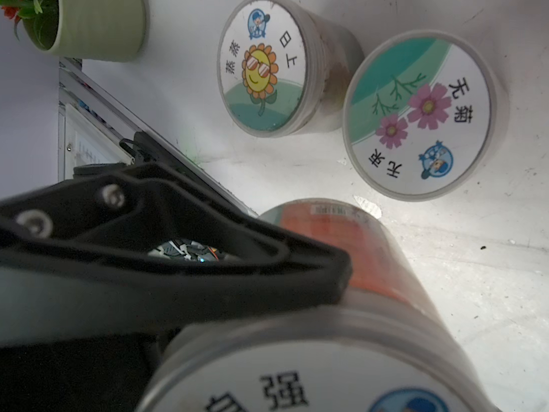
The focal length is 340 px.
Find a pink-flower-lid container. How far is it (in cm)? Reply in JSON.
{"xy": [424, 110], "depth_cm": 17.7}
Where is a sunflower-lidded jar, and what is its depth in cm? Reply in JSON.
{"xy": [288, 60], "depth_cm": 21.4}
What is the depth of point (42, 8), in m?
0.33
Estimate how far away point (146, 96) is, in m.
0.43
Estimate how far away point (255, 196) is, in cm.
37.3
